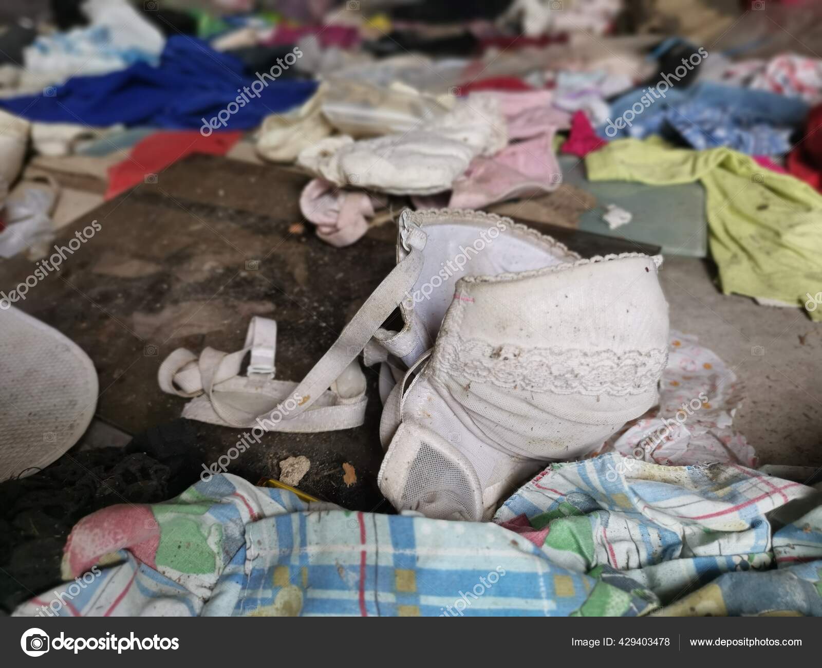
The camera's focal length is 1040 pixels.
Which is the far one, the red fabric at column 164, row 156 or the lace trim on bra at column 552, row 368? I'd go with the red fabric.
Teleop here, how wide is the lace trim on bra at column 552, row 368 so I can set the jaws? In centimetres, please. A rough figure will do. Around 3 centimetres across.
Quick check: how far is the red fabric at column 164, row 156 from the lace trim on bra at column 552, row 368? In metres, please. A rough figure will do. 0.73 metres or so.
